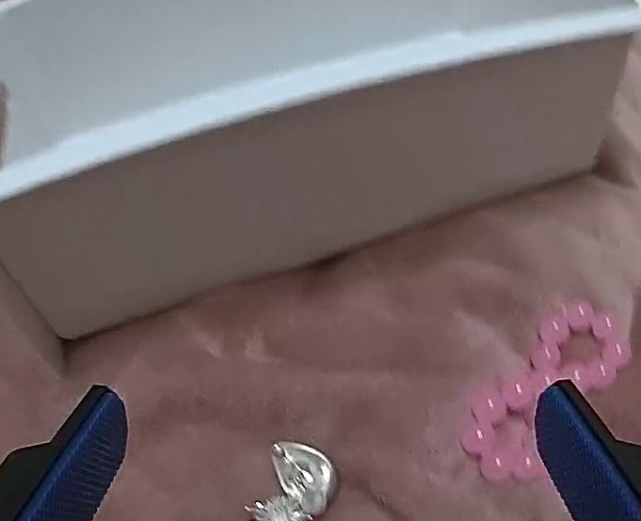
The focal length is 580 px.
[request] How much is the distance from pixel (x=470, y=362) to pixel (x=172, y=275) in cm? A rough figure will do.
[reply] 12 centimetres
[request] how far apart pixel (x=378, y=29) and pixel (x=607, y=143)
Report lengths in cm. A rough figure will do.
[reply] 16 centimetres
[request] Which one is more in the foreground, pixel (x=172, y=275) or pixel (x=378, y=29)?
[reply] Pixel (x=172, y=275)
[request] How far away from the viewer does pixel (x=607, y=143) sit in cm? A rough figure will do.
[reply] 28 centimetres
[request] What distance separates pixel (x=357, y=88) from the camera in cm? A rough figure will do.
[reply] 18 centimetres
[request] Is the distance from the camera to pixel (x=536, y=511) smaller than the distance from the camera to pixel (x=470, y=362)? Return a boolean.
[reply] True
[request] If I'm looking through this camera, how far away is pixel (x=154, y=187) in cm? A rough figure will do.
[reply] 19 centimetres
